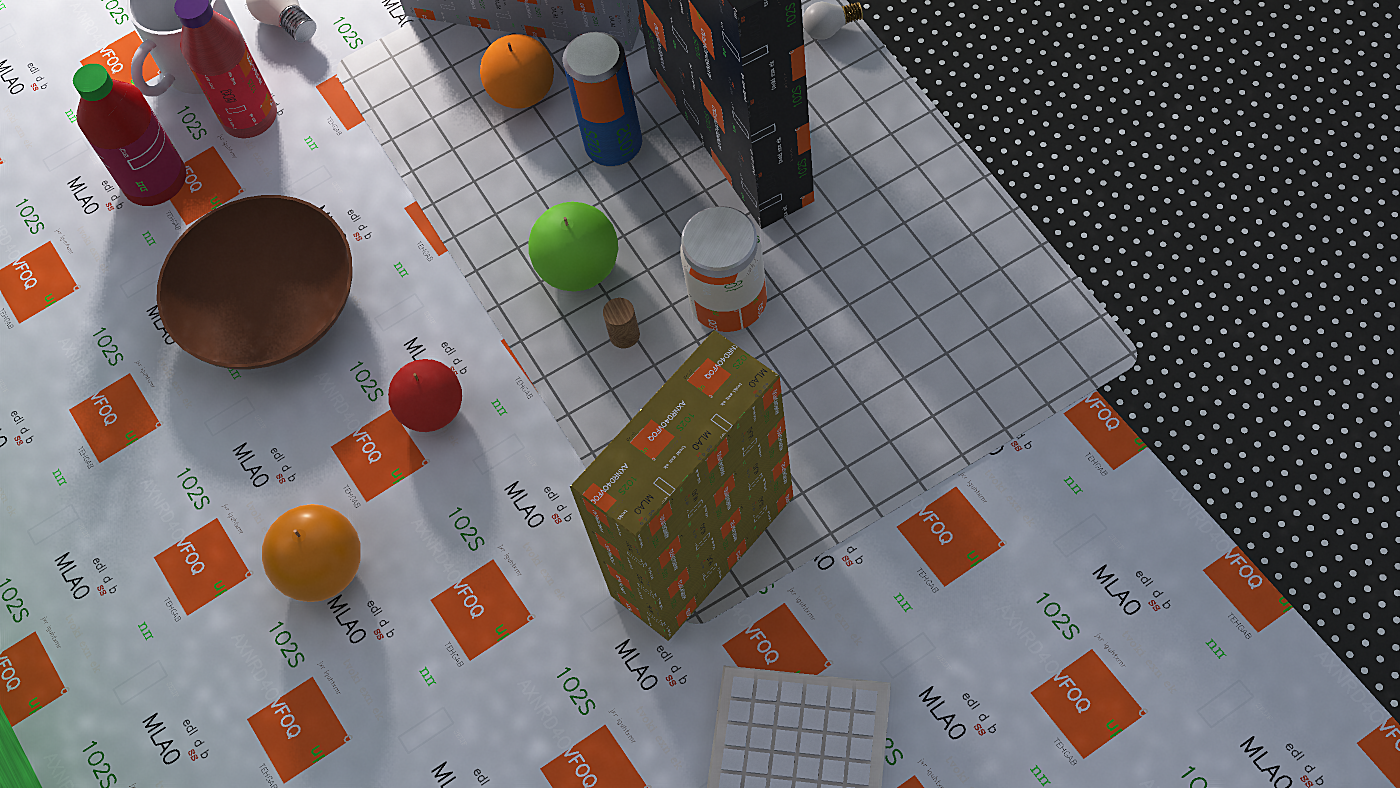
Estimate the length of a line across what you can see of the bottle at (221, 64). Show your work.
Real size ≈ 5.3 cm
Edge pixels: (196, 78), (249, 51)
Size in the image = sqrt((249 - 196)^2 + (78 - 51)^2) = 59 px
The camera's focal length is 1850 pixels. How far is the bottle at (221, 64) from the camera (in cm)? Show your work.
Depth = focal length * real size / size in the image = 1850 * 5.3 / 59 = 166.2 cm
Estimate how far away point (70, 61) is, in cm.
178.3
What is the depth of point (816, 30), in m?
1.69
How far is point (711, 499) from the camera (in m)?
1.35
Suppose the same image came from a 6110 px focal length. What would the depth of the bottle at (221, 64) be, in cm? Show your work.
Depth = focal length * real size / size in the image = 6110 * 5.3 / 59 = 548.9 cm
